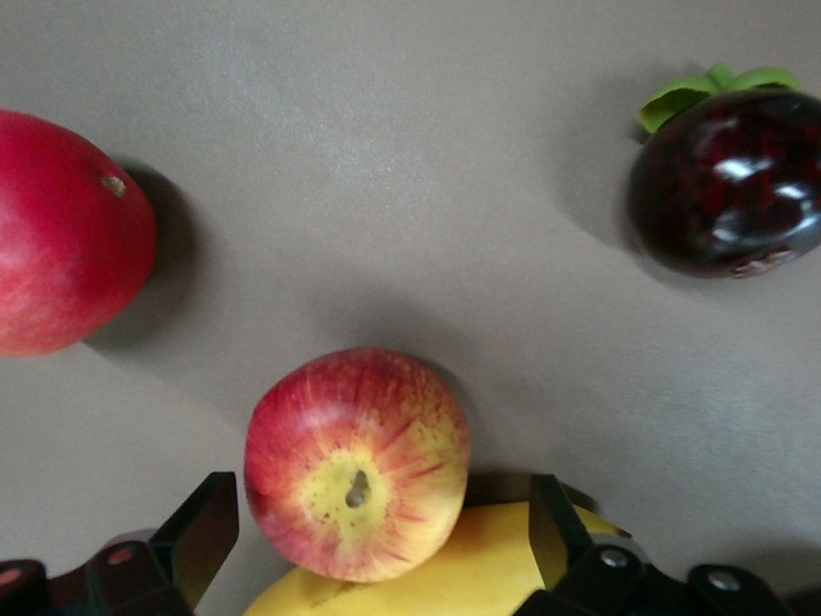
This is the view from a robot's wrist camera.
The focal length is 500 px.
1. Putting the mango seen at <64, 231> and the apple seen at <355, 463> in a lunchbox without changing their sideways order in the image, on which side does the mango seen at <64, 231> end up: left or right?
Left.
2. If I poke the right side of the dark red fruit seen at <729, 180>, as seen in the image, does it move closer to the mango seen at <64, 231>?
Yes.
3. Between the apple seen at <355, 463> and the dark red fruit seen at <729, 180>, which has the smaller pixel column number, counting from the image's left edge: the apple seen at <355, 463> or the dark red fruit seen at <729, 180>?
The apple.
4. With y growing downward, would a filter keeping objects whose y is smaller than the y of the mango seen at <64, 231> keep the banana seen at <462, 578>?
No.
